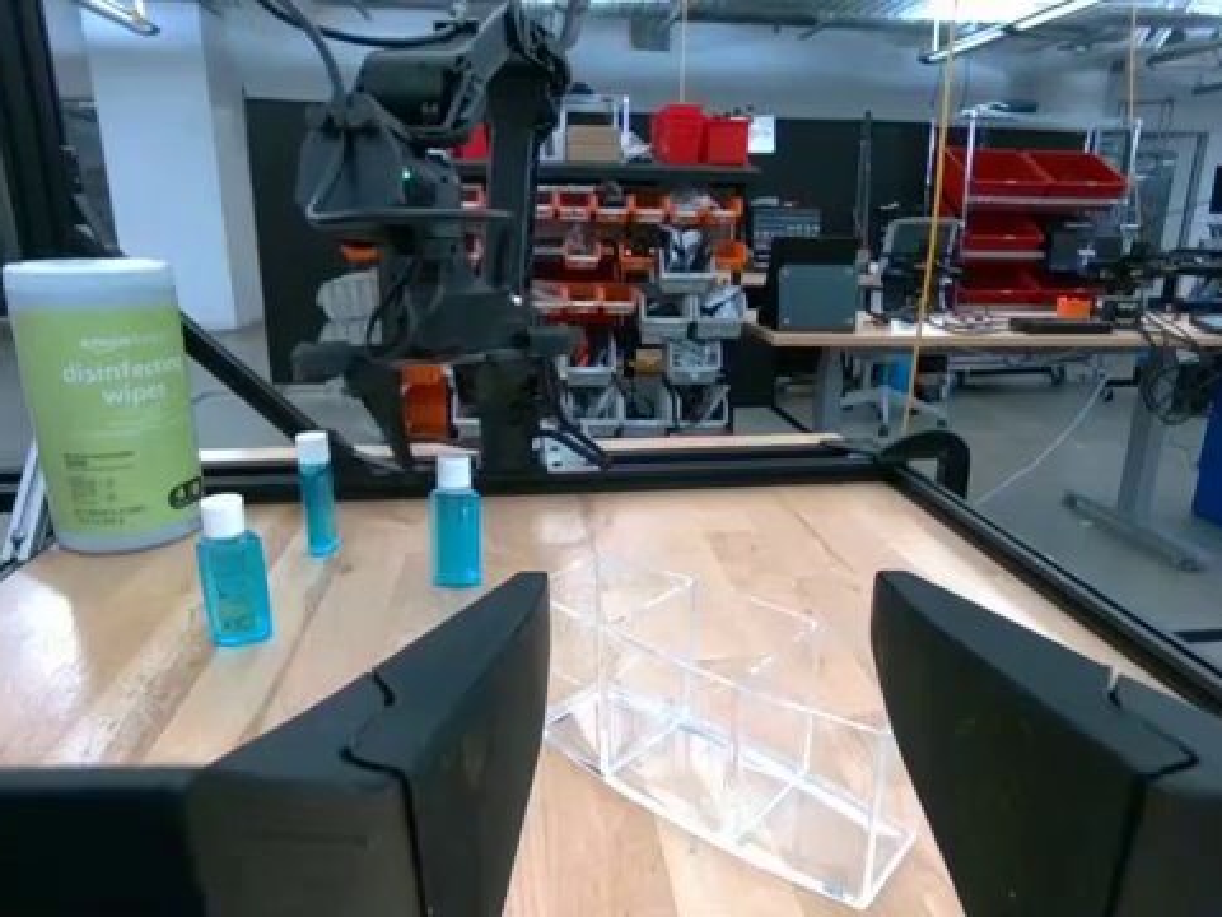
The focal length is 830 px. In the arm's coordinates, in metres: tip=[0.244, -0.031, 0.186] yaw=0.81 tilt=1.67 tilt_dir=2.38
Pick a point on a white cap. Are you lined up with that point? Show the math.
White cap: pixel (225, 505)
Spot straight below the gripper: below the image
Error right in the image ~ -0.245 m
Error up in the image ~ 0.353 m
Image right, in the arm's axes = (cos(yaw), sin(yaw)) = (cos(0.81), sin(0.81)) = (0.689, 0.724)
Image up, in the arm's axes = (-sin(yaw), cos(yaw)) = (-0.724, 0.689)
Move = error right * image right + error up * image up = -0.245 * (0.689, 0.724) + 0.353 * (-0.724, 0.689) = (-0.424, 0.066) m
Goal = tip + move = (0.244, -0.031) + (-0.424, 0.066) = (-0.180, 0.035) m
Length of the move = sqrt((-0.424)**2 + 0.066**2) = 0.429 m
Lined up (within 0.02 m)? 0.429 >= 0.02, so no
